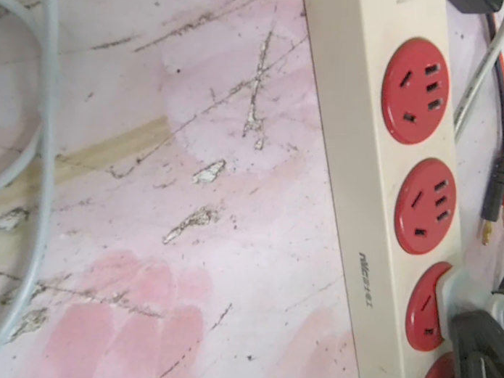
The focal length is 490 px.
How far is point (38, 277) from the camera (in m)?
0.141
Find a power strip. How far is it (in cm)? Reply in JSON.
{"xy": [376, 0], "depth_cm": 16.6}
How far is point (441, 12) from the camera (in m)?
0.185
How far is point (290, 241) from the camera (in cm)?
19.8
